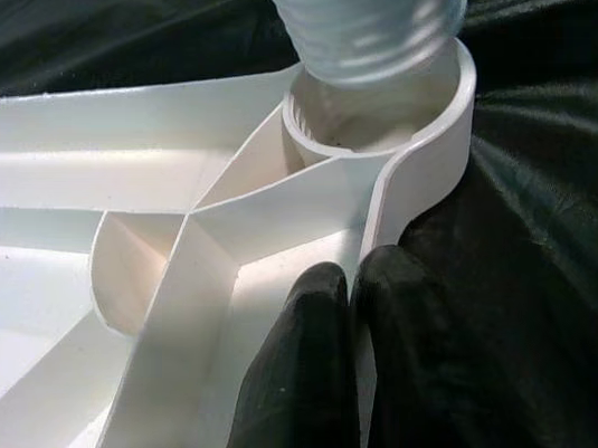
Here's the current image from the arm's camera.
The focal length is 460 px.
1. How far is the surface at [64, 256] from where the picture was taken?
The depth is 20.0cm.
2. Say whether the surface at [92, 95] is located less than 13cm from the camera that shot this. True or false?
false
3. What's farther from the viewpoint: the surface at [284, 367] or the surface at [31, 93]?
The farther one is the surface at [31, 93].
